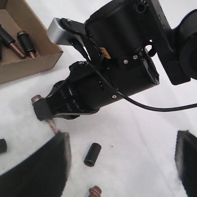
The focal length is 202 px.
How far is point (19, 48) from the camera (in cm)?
35.2
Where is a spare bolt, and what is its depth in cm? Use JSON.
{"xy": [94, 190], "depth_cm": 28.4}
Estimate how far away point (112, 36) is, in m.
0.189
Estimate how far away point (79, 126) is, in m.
0.334
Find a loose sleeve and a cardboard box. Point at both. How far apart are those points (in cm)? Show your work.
Loose sleeve: at (92, 154), depth ≈ 30.6 cm
Cardboard box: at (30, 61), depth ≈ 30.4 cm
Difference across the image ≈ 16.7 cm
Depth difference = 30.6 - 30.4 = 0.2 cm
Distance = √(difference across the image² + depth difference²) = √(16.7² + 0.2²) = 16.7 cm
